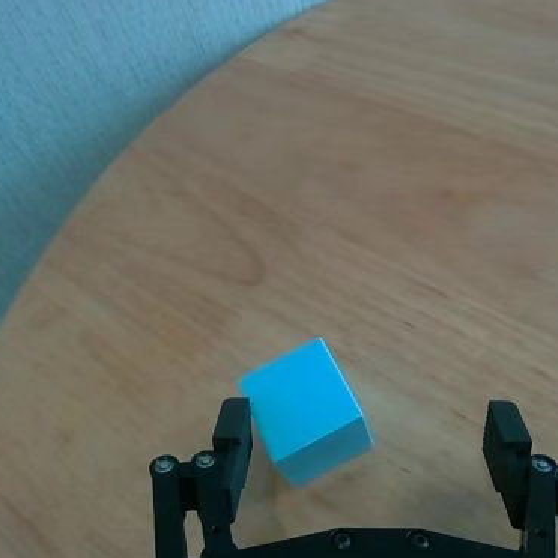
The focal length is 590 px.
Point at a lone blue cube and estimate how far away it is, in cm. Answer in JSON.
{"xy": [304, 409], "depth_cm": 17.5}
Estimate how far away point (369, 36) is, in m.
0.317
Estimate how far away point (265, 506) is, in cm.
19.1
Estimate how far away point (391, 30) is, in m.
0.317
